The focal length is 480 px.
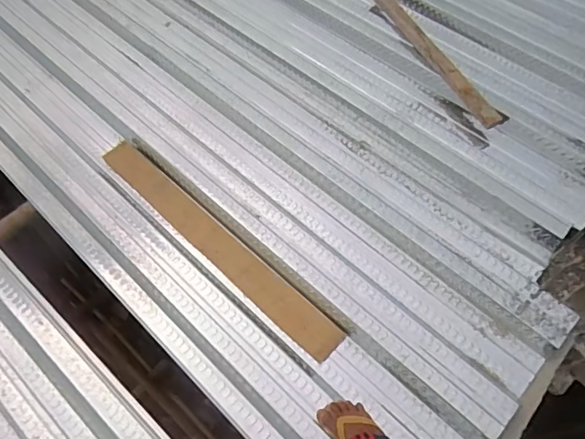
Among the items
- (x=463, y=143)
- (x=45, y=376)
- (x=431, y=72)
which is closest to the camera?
(x=45, y=376)

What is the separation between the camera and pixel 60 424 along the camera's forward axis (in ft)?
4.088

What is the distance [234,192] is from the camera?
1.596m

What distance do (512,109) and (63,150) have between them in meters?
1.655

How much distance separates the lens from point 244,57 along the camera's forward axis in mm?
2000

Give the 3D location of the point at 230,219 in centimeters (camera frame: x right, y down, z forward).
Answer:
(-20.4, 0.1, 156.9)

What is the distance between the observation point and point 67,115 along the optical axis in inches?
73.09

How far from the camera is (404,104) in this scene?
181.7cm

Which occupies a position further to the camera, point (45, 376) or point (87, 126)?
point (87, 126)

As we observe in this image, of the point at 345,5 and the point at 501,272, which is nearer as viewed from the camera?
the point at 501,272

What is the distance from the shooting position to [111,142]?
1.762 metres

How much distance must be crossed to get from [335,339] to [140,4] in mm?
1757

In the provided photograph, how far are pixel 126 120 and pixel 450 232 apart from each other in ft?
4.054

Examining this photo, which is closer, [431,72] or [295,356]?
[295,356]

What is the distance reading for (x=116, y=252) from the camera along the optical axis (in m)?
1.505

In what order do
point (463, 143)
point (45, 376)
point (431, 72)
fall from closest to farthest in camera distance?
point (45, 376) < point (463, 143) < point (431, 72)

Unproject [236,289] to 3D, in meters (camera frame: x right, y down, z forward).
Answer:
(-0.170, 0.215, 1.463)

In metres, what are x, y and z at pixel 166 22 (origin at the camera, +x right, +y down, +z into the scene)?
(-0.557, -0.877, 2.124)

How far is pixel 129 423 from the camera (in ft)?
4.194

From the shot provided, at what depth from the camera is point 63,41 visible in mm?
2063

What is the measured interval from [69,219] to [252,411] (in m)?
0.864

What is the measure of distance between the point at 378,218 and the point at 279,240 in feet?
1.091

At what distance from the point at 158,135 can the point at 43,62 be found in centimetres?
72.1
